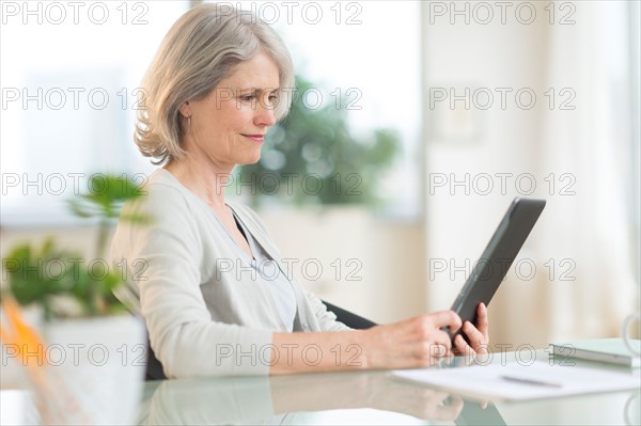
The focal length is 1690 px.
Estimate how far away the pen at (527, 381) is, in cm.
204.0
